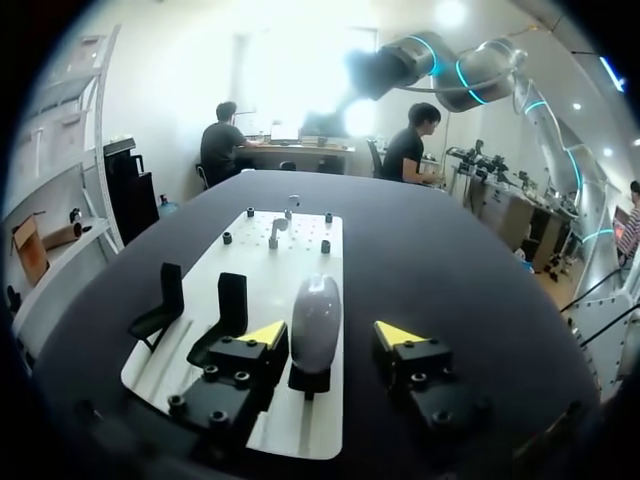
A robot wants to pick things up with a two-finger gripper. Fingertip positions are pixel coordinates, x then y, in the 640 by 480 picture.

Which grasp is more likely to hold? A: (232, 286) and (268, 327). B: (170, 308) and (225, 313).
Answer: A

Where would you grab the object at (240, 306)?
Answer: [[210, 308], [261, 319]]

